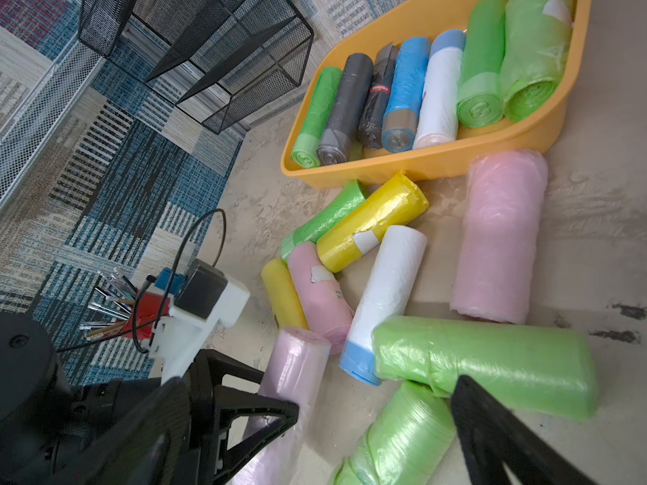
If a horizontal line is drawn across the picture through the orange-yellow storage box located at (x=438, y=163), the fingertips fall below it.
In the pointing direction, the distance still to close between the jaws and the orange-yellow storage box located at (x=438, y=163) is 21.4 cm.
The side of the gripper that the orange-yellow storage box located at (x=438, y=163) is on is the right.
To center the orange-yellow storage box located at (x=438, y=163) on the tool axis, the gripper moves 11.8 cm right and 3.0 cm up.
